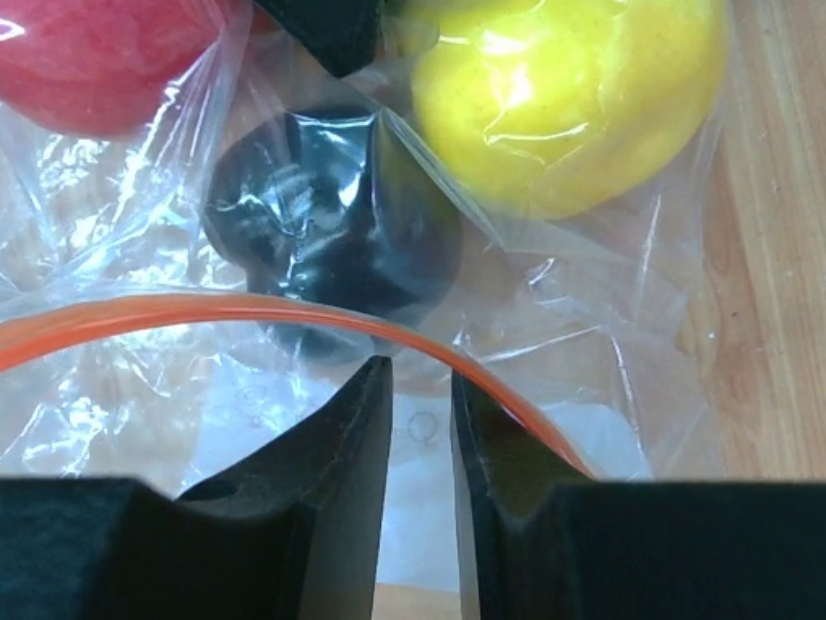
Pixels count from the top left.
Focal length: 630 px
Question: Can you estimate how wide the dark purple fruit at 325,208 actually is?
Answer: ~6.4 cm

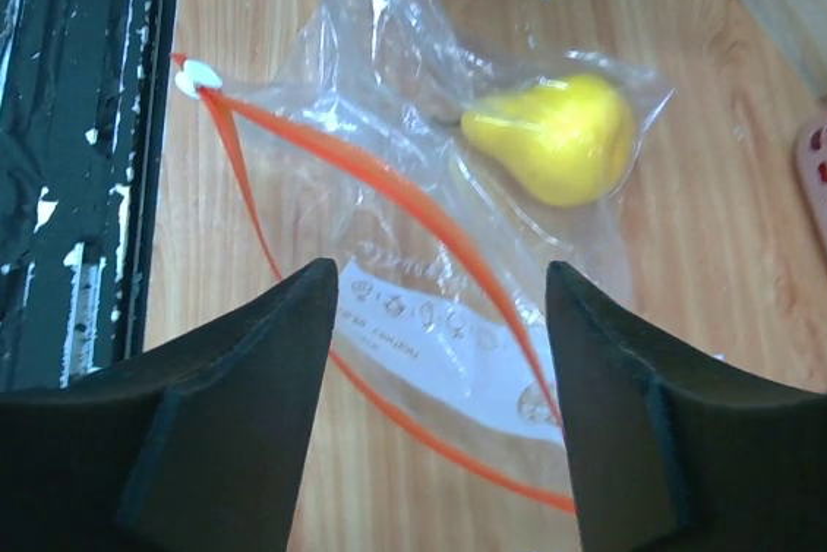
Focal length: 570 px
Question: Can you estimate how wide the yellow pear at 564,132 actually is?
Answer: ~6.9 cm

